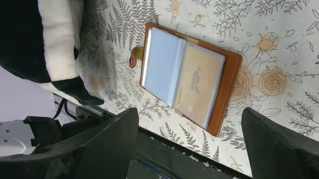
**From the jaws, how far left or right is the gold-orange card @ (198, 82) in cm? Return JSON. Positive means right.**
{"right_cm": 1.1}

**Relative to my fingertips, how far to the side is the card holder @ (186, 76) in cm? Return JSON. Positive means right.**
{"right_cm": -0.4}

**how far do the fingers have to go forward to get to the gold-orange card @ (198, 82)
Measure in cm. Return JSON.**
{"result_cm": 8.7}

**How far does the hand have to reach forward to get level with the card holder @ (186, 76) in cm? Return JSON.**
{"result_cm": 10.0}

